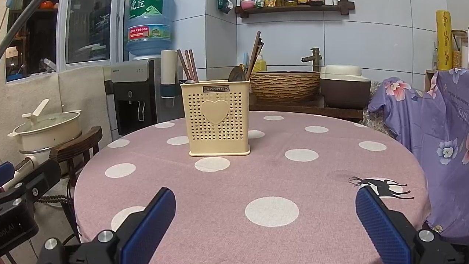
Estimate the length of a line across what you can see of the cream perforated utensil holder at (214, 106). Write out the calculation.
Actual size ≈ 13.1 cm
Opposite edges: (185, 118), (247, 117)
Apparent size = √((247 - 185)² + (118 - 117)²) = 62 px
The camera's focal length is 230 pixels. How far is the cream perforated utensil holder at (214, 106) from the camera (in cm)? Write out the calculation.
Distance from the camera = focal length × actual size / apparent size = 230 × 13.1 / 62 = 48.6 cm
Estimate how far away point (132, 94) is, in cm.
101.1
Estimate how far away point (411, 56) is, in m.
1.182
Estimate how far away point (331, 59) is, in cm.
135.1
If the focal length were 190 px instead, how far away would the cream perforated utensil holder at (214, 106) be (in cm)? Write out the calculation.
Distance from the camera = focal length × actual size / apparent size = 190 × 13.1 / 62 = 40.1 cm
